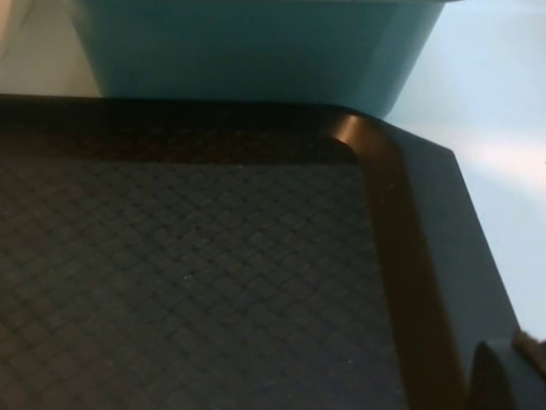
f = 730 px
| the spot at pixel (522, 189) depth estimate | 37.5 cm |
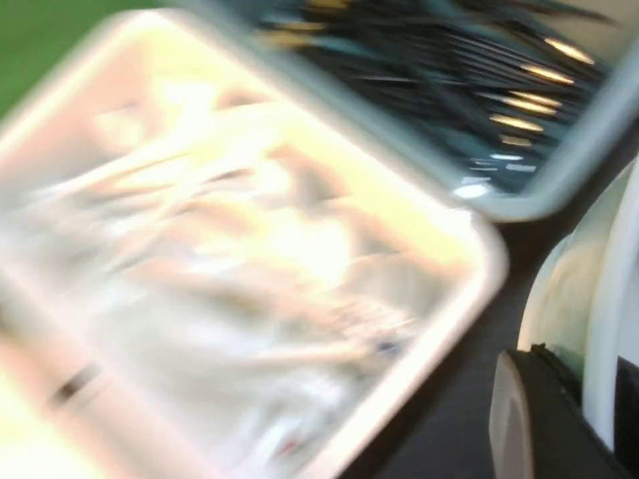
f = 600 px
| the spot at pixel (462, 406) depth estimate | 40.9 cm |
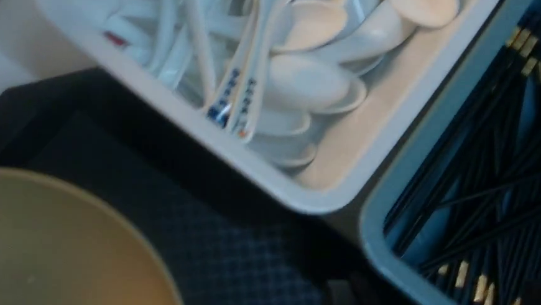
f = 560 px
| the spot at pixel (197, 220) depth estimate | 39.7 cm |
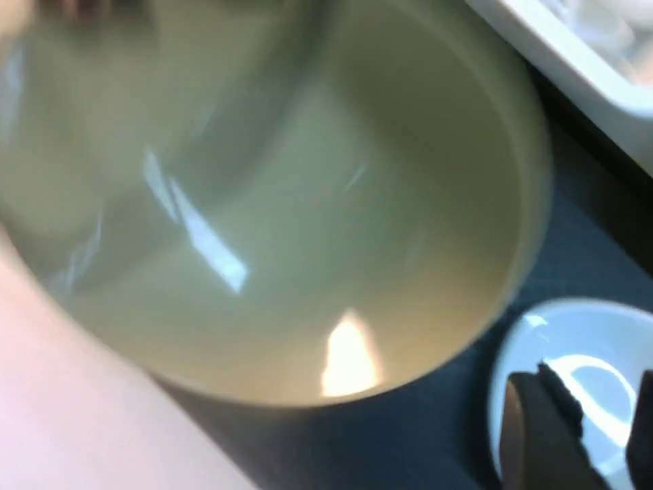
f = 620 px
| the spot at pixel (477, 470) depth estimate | 36.4 cm |
